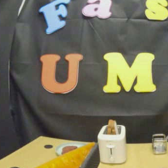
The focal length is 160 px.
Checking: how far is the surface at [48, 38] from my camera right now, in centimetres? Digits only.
118.8
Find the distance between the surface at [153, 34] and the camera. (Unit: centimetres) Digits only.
99.6
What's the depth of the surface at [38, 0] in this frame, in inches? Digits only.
50.2
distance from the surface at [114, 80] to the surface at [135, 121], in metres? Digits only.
0.334
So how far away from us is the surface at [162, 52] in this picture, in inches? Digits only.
38.1
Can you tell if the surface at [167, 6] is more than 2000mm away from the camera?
Nope.
